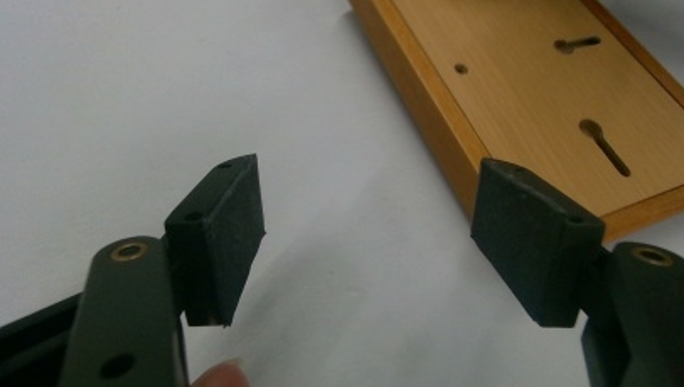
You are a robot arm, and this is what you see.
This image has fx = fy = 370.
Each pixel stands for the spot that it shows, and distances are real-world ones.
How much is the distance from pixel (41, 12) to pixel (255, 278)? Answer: 17.9 cm.
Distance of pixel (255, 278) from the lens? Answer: 12.8 cm.
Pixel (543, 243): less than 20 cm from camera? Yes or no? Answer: Yes.
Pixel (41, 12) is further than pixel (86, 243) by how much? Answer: 5.6 cm.
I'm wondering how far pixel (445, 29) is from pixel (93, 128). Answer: 16.2 cm.
